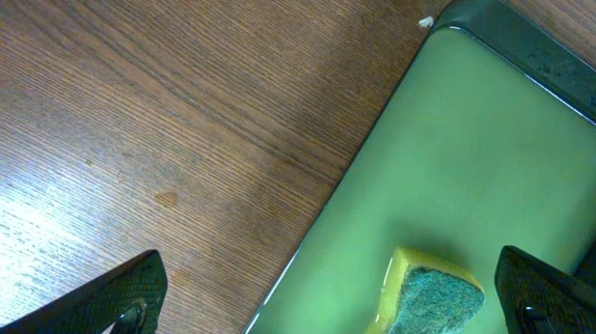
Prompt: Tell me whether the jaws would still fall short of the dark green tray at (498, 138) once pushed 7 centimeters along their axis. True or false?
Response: true

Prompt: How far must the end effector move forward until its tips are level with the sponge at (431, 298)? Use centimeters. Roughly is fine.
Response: 7 centimeters

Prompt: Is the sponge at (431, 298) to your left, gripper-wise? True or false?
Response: false

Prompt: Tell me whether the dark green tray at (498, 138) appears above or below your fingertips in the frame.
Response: above

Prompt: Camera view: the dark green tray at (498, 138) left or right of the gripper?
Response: right

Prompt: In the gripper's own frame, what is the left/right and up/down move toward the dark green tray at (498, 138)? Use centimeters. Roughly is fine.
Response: right: 11 centimeters / down: 2 centimeters

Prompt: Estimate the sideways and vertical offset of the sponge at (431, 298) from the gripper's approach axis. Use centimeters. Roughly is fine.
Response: right: 6 centimeters / down: 9 centimeters

